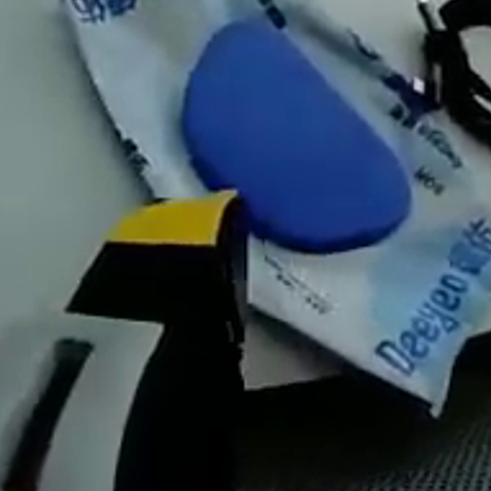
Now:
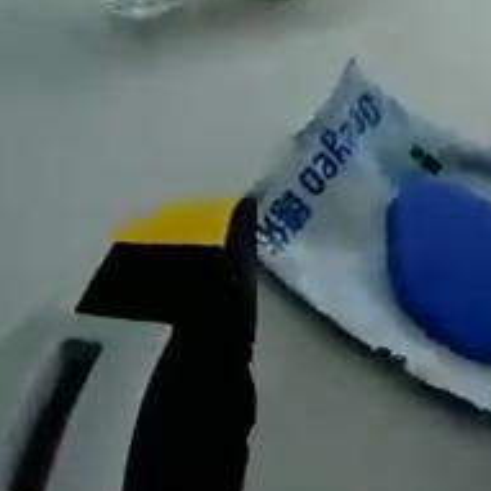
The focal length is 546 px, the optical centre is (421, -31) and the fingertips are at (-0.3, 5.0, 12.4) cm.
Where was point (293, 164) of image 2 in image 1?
out of view
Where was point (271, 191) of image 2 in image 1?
out of view
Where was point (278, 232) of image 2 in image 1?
[98, 7]
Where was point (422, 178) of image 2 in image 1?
[262, 24]
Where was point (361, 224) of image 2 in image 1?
[181, 38]
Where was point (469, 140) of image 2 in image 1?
[324, 11]
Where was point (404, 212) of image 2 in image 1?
[226, 44]
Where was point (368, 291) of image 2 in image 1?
[156, 98]
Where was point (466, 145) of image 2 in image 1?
[319, 13]
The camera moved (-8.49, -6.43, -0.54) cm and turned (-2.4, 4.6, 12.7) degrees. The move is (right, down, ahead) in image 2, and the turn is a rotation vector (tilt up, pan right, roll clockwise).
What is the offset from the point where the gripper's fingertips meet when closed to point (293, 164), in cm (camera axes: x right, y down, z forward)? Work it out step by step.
Match in image 1: out of view, so can't triangulate
Depth ≈ 20.7 cm
Right of the camera ≈ -5.2 cm
Down from the camera ≈ 7.9 cm
Offset = (right, down, depth) - fingertips = (-5.2, 7.9, 20.7) - (-0.3, 5.0, 12.4) = (-4.9, 2.9, 8.3) cm
Between the fingers? no
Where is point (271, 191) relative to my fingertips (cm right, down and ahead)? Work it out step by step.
Match in image 1: out of view, so can't triangulate
Depth ≈ 19.7 cm
Right of the camera ≈ -5.9 cm
Down from the camera ≈ 8.7 cm
Offset = (right, down, depth) - fingertips = (-5.9, 8.7, 19.7) - (-0.3, 5.0, 12.4) = (-5.6, 3.7, 7.3) cm
Between the fingers? no
